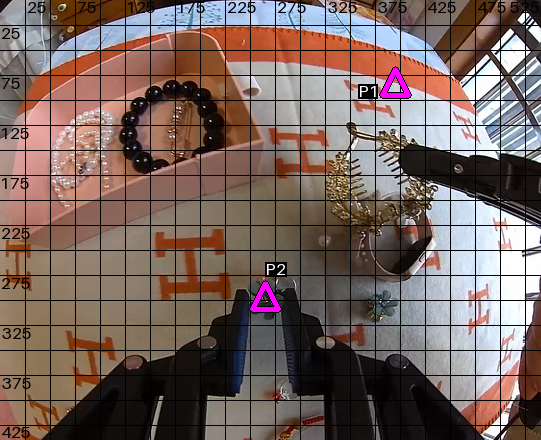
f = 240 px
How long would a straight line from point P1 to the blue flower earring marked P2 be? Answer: ~27.4 centimeters.
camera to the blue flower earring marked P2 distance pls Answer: ~12.1 centimeters.
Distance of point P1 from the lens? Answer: ~22.3 centimeters.
